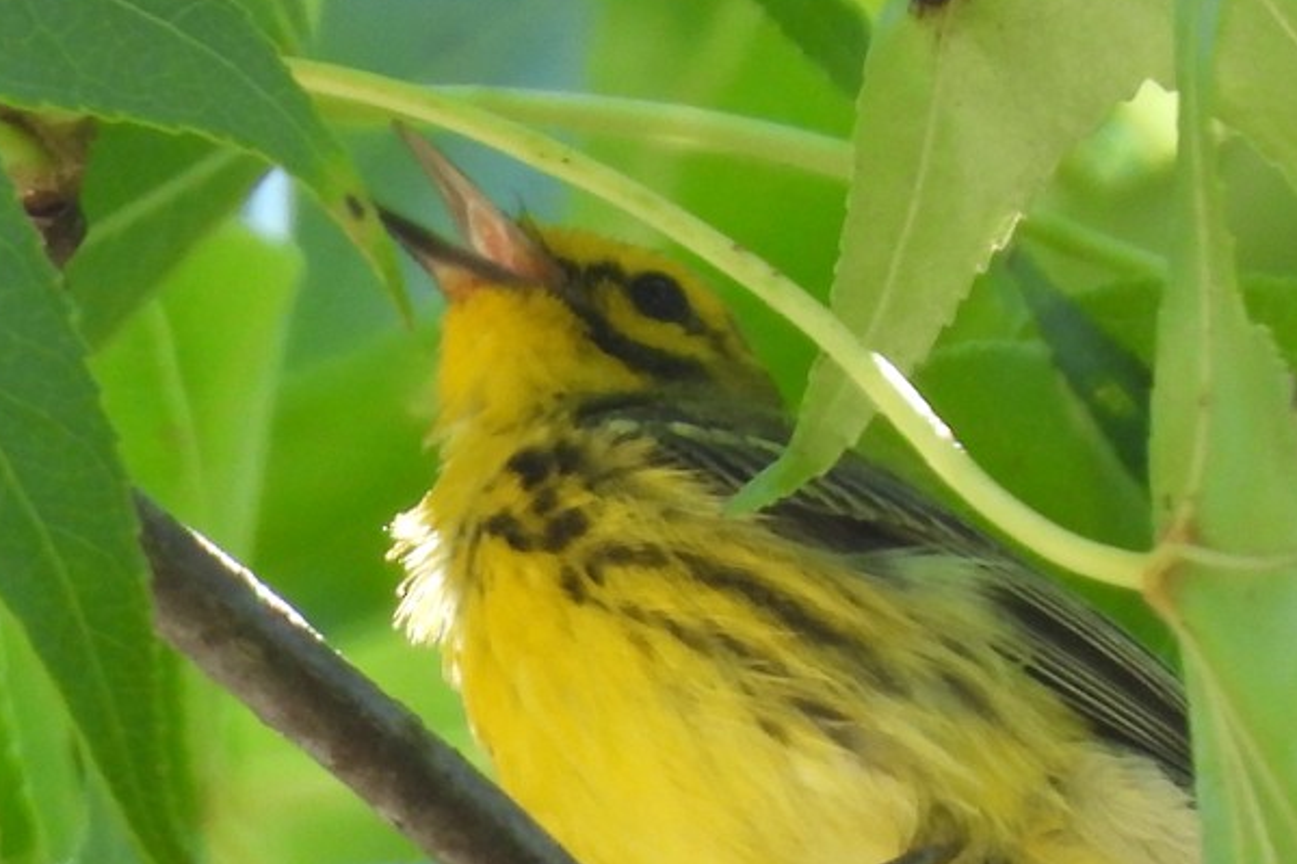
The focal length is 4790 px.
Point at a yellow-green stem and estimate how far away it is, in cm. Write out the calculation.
Location: (761, 286)
Opposite edges: (302, 61), (1142, 574)
Size in the image = √((1142 − 302)² + (574 − 61)²) = 984 px
Physical size ≈ 6.5 cm
Distance = focal length × physical size ÷ size in the image = 4790 × 6.5 ÷ 984 = 31.6 cm
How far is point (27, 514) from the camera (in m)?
0.288
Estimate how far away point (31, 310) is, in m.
0.289
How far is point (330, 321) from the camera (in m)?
0.509
